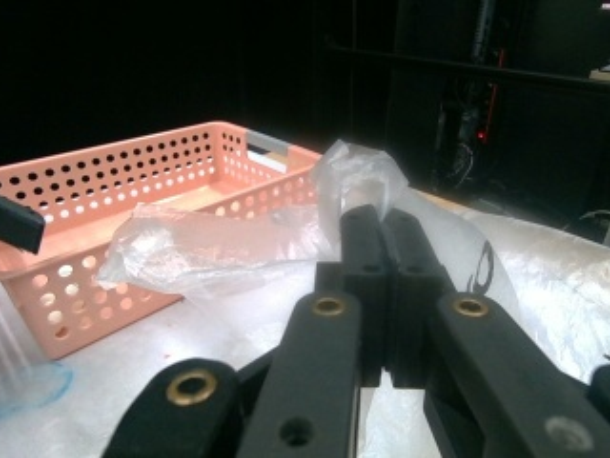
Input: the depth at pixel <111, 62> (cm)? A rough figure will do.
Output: 118 centimetres.
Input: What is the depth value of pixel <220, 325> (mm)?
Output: 335 millimetres.
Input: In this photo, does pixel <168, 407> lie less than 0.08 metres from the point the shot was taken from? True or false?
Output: True.
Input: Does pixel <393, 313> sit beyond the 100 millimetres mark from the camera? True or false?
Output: False.
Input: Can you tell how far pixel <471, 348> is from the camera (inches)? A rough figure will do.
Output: 2 inches.
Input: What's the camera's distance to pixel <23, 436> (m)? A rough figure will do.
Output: 0.26 metres.
